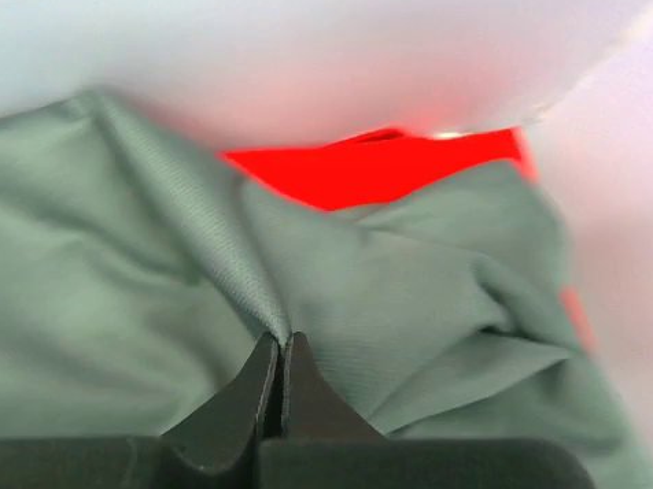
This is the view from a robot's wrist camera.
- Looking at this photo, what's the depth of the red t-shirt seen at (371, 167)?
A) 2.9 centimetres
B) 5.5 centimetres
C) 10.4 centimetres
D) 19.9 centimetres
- D
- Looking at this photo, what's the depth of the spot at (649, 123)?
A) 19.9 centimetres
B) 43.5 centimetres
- A
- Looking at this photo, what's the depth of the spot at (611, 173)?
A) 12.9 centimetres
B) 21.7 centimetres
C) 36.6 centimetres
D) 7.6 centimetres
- B
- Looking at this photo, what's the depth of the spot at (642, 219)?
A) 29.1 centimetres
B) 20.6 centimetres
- B
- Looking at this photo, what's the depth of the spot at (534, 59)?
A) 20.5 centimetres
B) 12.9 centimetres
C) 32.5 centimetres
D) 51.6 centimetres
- A
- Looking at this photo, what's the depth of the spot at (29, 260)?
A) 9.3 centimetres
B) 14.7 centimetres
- B
